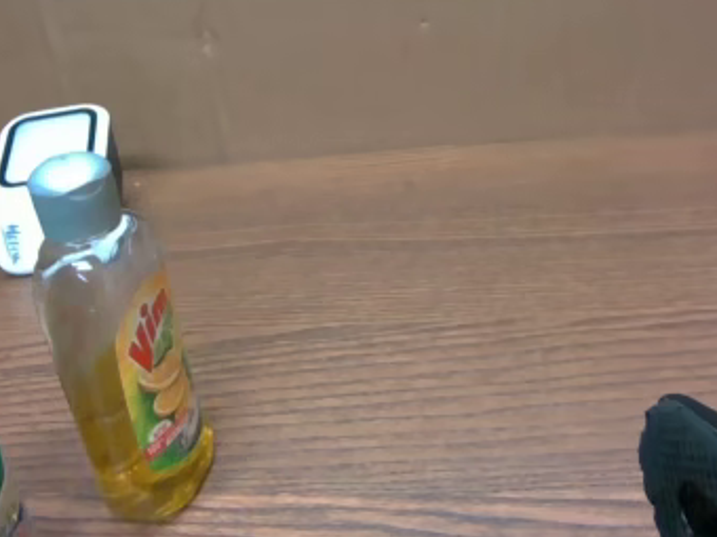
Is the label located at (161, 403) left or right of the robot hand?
Left.
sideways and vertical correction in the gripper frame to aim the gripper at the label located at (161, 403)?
Left by 6.6 centimetres, down by 13.3 centimetres.
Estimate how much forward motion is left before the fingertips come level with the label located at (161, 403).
14.7 centimetres.
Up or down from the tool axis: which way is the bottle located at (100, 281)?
Down.
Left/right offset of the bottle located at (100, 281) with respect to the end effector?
Left by 8.3 centimetres.
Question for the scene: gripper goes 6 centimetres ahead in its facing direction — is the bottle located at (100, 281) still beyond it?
Yes.
